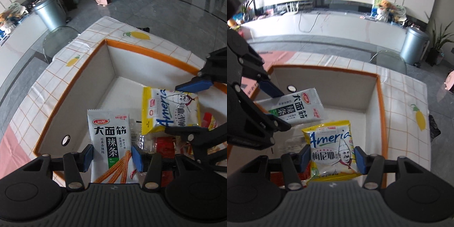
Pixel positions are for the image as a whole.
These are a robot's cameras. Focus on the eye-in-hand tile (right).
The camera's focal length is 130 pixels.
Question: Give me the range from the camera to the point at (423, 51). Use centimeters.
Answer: 116.5 centimeters

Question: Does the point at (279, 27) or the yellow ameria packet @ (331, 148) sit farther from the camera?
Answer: the point at (279, 27)

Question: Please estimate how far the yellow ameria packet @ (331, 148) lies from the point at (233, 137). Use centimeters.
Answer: 9.5 centimeters

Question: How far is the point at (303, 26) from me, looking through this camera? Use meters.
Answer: 1.387 meters

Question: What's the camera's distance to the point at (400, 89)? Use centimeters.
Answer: 38.6 centimeters

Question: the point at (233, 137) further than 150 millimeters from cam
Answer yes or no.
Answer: no

